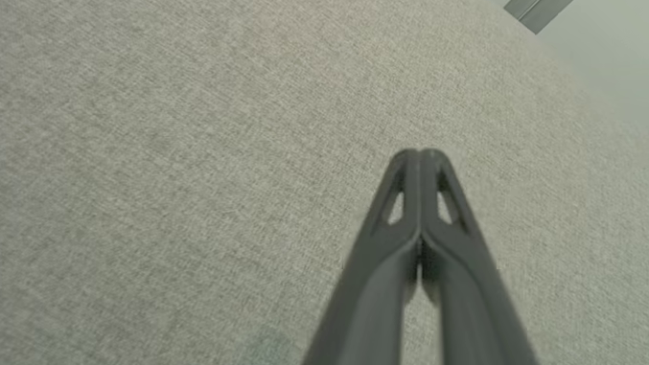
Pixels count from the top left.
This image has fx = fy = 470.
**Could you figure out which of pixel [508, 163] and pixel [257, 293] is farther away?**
Pixel [508, 163].

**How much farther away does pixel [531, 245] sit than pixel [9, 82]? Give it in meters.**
0.065 m.

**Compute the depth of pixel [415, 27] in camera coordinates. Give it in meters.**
0.290 m.

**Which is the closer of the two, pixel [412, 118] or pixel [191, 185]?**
Pixel [191, 185].

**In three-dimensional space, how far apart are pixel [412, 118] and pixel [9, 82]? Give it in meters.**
0.169 m.

